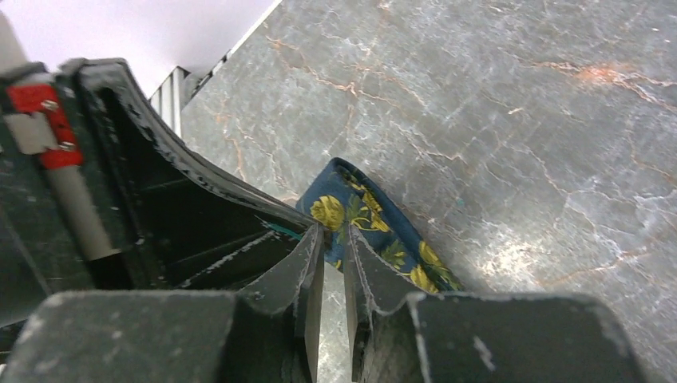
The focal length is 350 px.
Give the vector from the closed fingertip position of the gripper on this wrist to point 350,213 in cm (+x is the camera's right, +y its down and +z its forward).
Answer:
(0.9, -0.6, 3.7)

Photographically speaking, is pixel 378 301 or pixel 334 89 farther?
pixel 334 89

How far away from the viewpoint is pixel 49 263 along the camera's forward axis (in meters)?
0.095

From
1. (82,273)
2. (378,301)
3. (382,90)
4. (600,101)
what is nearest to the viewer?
(378,301)

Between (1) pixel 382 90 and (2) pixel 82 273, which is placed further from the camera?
(1) pixel 382 90

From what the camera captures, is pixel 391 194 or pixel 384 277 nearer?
pixel 384 277

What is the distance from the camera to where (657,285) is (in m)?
0.130

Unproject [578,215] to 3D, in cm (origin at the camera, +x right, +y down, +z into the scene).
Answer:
(10.7, 1.0, 15.1)

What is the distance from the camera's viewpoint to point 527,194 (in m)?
0.166

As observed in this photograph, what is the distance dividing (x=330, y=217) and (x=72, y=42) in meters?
0.440

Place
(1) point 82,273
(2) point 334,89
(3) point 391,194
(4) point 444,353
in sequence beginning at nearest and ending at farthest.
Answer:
(4) point 444,353
(1) point 82,273
(3) point 391,194
(2) point 334,89

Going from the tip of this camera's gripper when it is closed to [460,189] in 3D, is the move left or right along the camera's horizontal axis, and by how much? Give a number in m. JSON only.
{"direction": "right", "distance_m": 0.068}

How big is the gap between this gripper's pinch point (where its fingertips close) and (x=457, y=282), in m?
0.072

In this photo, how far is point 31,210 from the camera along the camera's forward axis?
0.288 ft

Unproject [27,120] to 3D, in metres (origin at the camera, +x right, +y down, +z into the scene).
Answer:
(-0.075, -0.017, 0.083)

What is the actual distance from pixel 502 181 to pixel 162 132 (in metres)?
0.155

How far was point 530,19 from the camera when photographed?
0.616ft

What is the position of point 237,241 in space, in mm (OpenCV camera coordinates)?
(-41, 20, 142)

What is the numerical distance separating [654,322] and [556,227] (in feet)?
0.152

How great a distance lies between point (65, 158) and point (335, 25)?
249 mm

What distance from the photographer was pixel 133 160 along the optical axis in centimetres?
10.4

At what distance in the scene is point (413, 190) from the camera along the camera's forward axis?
204 mm

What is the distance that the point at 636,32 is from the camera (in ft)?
0.511

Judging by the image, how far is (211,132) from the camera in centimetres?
37.2

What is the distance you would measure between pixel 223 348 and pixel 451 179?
176mm

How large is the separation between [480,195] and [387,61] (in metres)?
0.121

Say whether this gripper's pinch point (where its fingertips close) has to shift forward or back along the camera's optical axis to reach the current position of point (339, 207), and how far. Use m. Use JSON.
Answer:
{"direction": "forward", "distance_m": 0.037}
